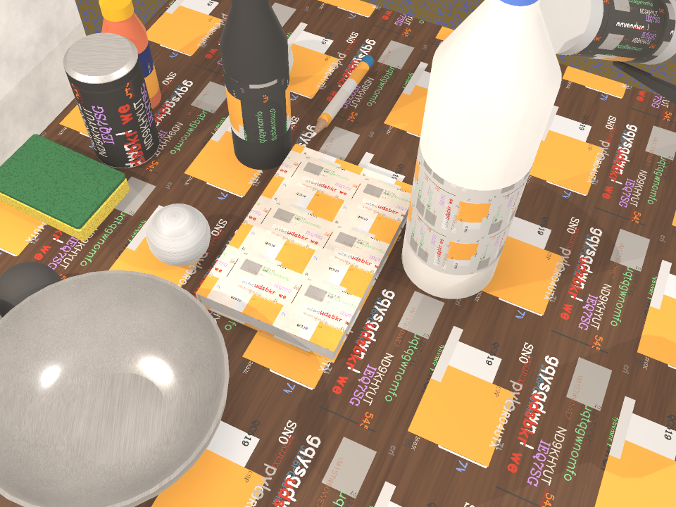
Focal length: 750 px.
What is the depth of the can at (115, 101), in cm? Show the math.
Real size ~ 13.1 cm
Edges: (91, 34), (139, 165)
Size in pixels = sqrt((139 - 91)**2 + (165 - 34)**2) = 140 px
Distance from the camera = focal length * real size / size in pixels = 750 * 13.1 / 140 = 70.2 cm
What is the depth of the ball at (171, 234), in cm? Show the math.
Real size ~ 5.5 cm
Edges: (146, 234), (210, 234)
Size in pixels = 210 - 146 = 64 px
Distance from the camera = focal length * real size / size in pixels = 750 * 5.5 / 64 = 64.5 cm
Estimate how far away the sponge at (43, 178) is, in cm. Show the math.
Real size ~ 11.6 cm
Edges: (6, 160), (111, 211)
Size in pixels = sqrt((111 - 6)**2 + (211 - 160)**2) = 117 px
Distance from the camera = focal length * real size / size in pixels = 750 * 11.6 / 117 = 74.4 cm
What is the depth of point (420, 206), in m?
0.61
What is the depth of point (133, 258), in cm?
70.0
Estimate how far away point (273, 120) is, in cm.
71.1
